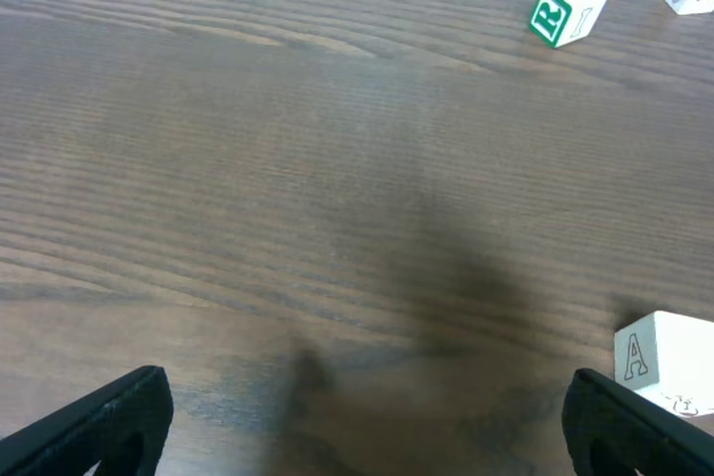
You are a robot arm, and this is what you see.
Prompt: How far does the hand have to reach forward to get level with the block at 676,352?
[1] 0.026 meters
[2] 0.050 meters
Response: [2]

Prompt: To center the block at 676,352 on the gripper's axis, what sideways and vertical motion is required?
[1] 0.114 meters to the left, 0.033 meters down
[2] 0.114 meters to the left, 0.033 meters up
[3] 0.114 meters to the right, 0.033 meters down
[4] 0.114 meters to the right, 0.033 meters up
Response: [3]

